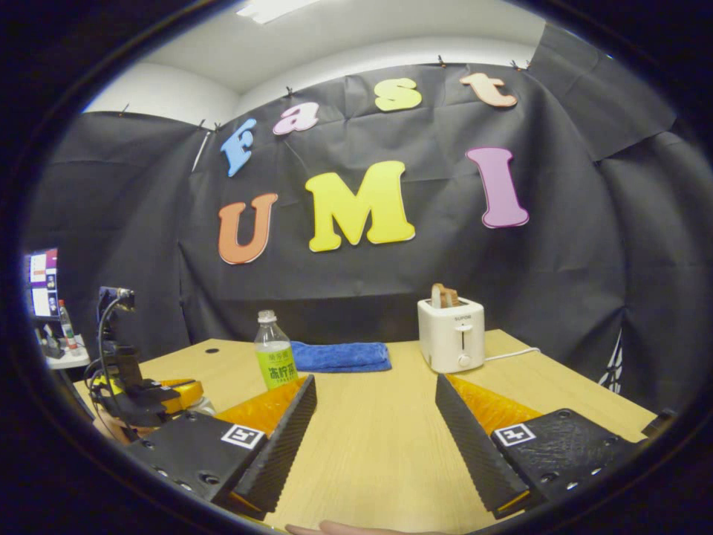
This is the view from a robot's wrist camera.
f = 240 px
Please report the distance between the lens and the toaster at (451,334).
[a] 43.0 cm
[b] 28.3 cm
[a] 43.0 cm
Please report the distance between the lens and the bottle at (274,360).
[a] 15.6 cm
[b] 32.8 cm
[b] 32.8 cm
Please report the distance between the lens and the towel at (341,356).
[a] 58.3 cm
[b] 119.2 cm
[a] 58.3 cm
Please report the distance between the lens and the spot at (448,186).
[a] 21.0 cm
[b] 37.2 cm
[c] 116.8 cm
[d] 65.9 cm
[d] 65.9 cm
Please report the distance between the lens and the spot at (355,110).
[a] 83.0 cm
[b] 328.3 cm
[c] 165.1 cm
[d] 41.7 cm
[a] 83.0 cm
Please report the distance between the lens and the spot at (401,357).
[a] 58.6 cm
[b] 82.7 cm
[a] 58.6 cm
